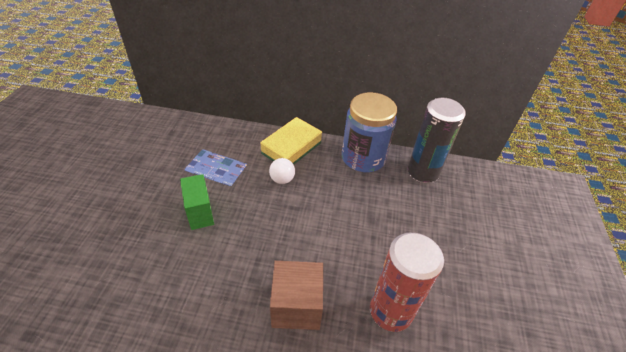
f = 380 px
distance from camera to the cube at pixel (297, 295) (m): 0.421
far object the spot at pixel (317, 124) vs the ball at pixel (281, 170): spot at pixel (317, 124)
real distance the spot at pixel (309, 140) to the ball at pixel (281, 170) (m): 0.091
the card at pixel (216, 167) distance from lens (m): 0.625
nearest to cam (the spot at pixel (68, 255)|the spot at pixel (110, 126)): spot at pixel (68, 255)
